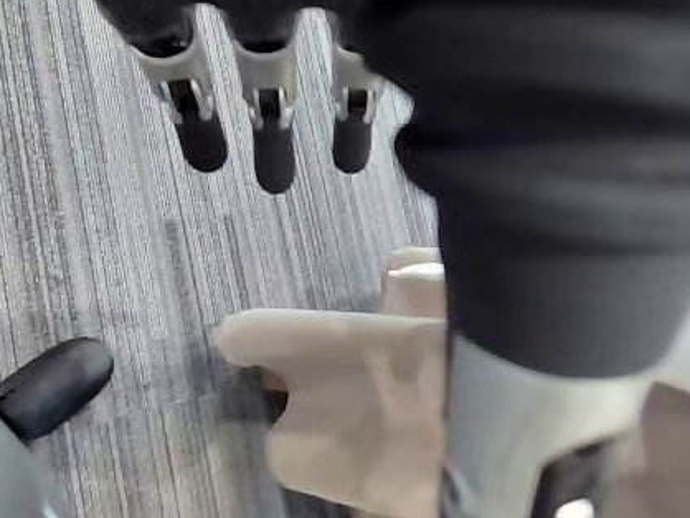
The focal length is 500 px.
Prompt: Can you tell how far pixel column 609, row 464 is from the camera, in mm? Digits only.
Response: 67

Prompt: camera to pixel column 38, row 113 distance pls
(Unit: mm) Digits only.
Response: 543

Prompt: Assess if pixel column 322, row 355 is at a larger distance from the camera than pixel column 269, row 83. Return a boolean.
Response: True

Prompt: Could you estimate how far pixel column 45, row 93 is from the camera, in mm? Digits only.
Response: 549

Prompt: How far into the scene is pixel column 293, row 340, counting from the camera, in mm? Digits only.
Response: 413

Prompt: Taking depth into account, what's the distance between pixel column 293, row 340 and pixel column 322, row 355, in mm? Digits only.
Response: 43

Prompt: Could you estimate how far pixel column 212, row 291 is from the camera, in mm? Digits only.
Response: 601

